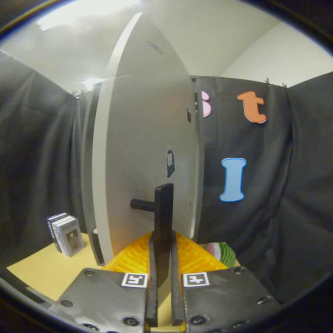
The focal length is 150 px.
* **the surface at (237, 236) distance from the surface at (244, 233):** 5.4 cm
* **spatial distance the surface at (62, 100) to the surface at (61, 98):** 2.7 cm
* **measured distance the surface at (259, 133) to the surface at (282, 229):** 77.2 cm
